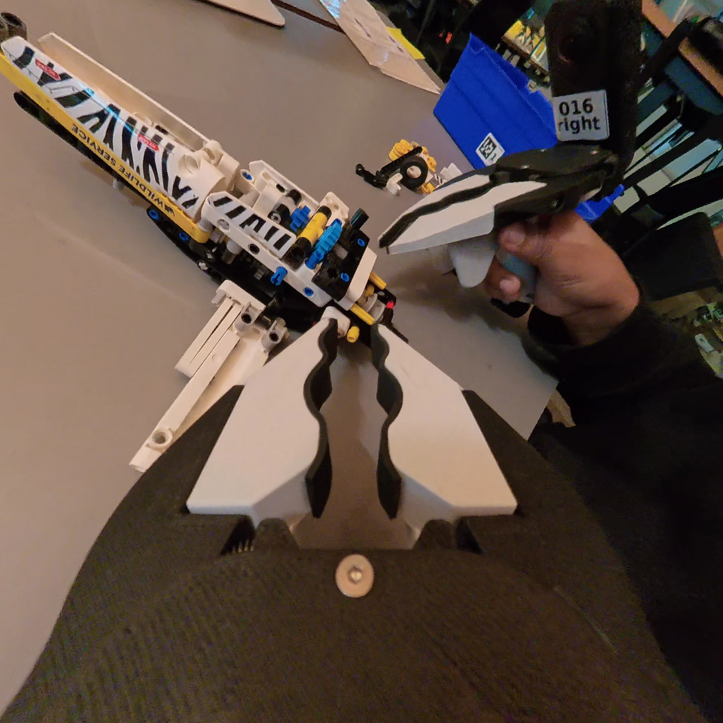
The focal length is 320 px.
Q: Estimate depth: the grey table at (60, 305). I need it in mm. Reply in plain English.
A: Depth: 137 millimeters.
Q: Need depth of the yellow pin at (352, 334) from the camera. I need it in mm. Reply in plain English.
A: Its depth is about 167 millimeters.
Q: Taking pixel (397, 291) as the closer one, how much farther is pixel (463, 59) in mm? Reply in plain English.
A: Looks like 216 millimeters.
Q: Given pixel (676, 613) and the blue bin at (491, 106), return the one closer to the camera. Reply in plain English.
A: The closer one is pixel (676, 613).
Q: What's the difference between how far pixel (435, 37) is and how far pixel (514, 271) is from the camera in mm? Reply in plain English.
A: My estimate is 1759 millimeters.
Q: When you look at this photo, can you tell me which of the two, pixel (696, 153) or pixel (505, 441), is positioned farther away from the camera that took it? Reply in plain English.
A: My answer is pixel (696, 153).
